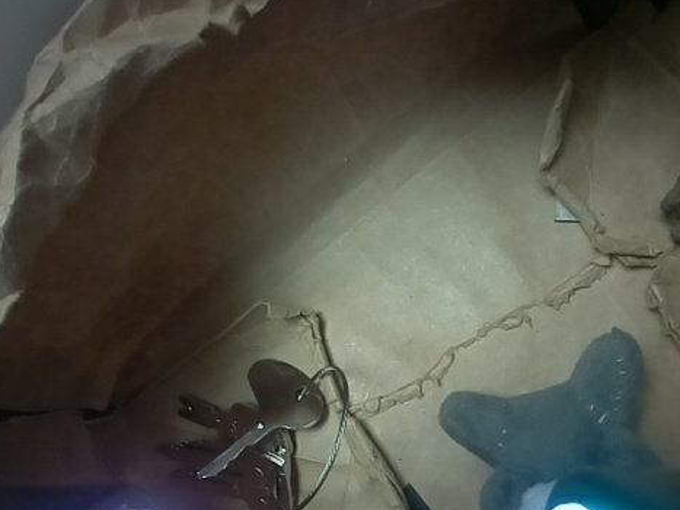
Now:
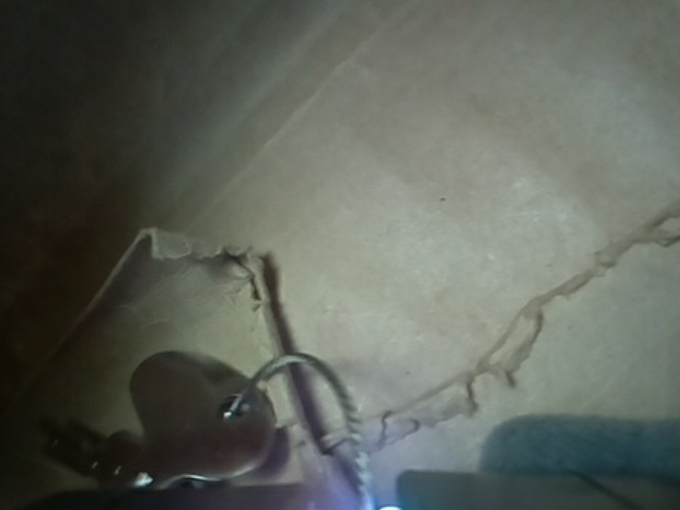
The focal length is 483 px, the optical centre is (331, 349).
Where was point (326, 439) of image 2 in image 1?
[351, 409]
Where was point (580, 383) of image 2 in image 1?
[467, 386]
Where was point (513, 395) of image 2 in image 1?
[439, 390]
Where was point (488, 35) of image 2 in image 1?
[437, 219]
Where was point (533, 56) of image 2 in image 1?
[457, 234]
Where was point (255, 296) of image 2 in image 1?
[313, 336]
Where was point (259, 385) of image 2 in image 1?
[316, 381]
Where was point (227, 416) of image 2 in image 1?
[300, 396]
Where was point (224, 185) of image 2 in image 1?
[294, 272]
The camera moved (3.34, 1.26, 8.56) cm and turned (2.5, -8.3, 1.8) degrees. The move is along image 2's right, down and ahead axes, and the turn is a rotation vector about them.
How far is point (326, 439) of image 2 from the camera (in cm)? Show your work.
In image 1: (351, 409)
Lens distortion: small
Corrected for the turn = (351, 409) rotated by (-2.5, 8.3, -1.8) degrees = (425, 430)
Parallax in x = 425 − 326 = 99 px
Pixels from centre = 425 − 331 = 94 px
Depth = (focal length × move right − pixels from centre × move ahead) ÷ parallax = (483 × 3.34 − 94 × 8.56) ÷ 99 = (1613.22 − 804.64) ÷ 99 = 808.58 ÷ 99 = 8.2 cm
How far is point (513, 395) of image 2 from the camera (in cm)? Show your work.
In image 1: (439, 390)
Lens distortion: small
Corrected for the turn = (439, 390) rotated by (-2.5, 8.3, -1.8) degrees = (518, 409)
Parallax in y = 409 − 395 = 14 px
Pixels from centre = 409 − 349 = 60 px
Depth = (focal length × move down − pixels from centre × move ahead) ÷ parallax = (483 × 1.26 − 60 × 8.56) ÷ 14 = (608.58 − 513.6) ÷ 14 = 94.98 ÷ 14 = 6.8 cm
